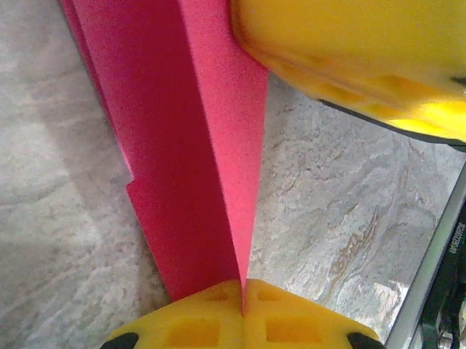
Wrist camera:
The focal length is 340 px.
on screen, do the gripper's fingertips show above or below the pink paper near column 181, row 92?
In the 2D image, the gripper's fingertips are below the pink paper near column 181, row 92.
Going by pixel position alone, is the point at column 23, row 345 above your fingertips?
No.
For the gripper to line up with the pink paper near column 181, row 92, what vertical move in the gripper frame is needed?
Move 0.059 metres up.
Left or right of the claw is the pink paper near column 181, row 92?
I'd say left.
